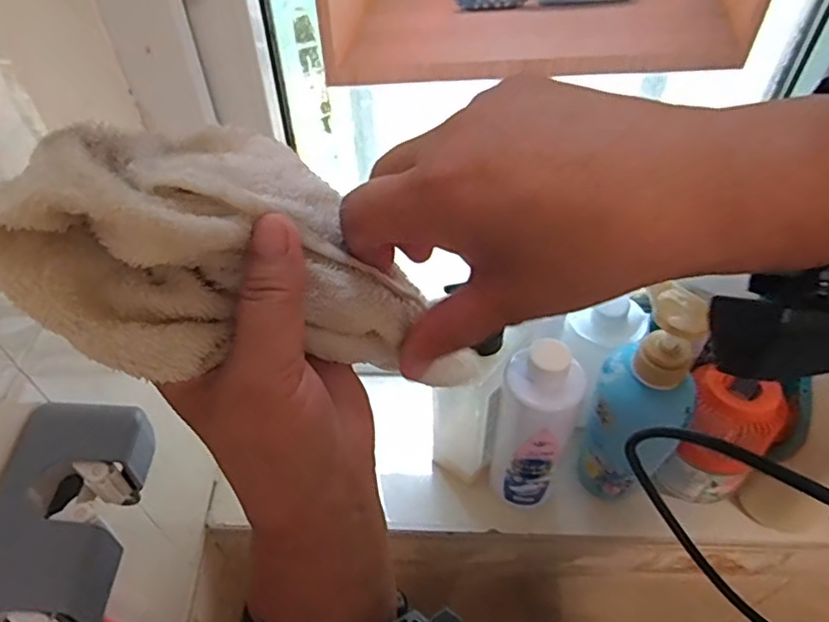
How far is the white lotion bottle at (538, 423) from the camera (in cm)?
47.6
